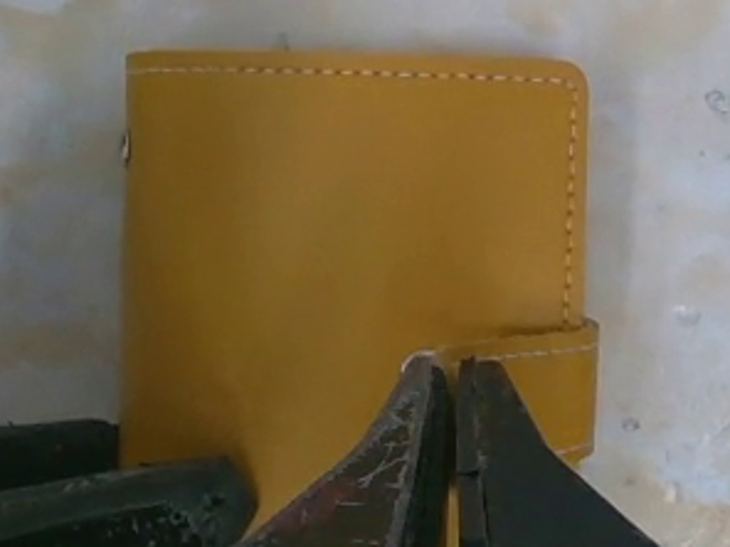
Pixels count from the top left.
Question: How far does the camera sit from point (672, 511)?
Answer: 18.8 centimetres

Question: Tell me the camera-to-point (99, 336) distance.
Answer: 19.7 centimetres

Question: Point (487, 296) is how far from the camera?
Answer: 17.8 centimetres

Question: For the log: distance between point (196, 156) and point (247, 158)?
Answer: 0.9 centimetres

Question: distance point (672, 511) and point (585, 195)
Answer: 5.9 centimetres

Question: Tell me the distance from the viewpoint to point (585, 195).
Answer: 18.1 centimetres

